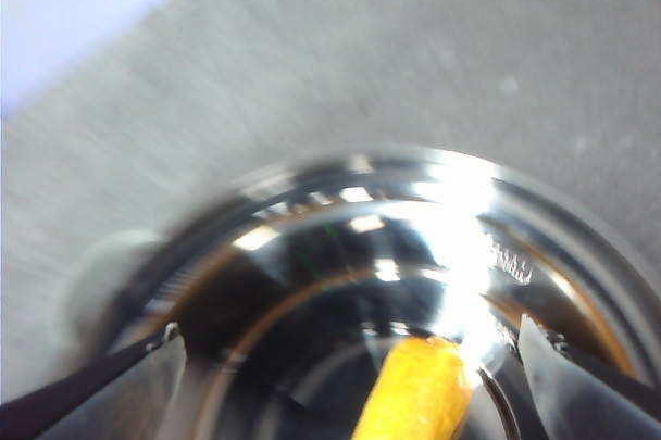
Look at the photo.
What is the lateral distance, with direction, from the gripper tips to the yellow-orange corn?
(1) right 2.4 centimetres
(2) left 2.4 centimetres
1

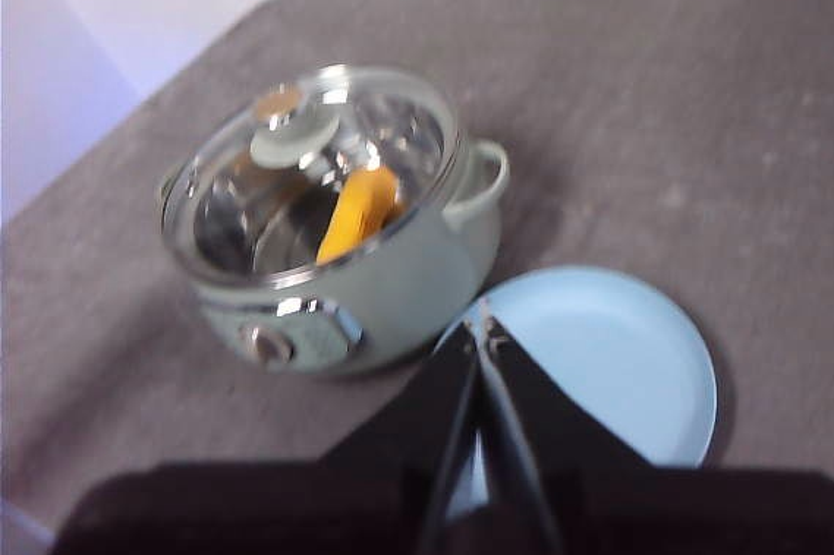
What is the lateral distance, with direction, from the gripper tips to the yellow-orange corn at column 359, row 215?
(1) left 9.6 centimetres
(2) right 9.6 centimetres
1

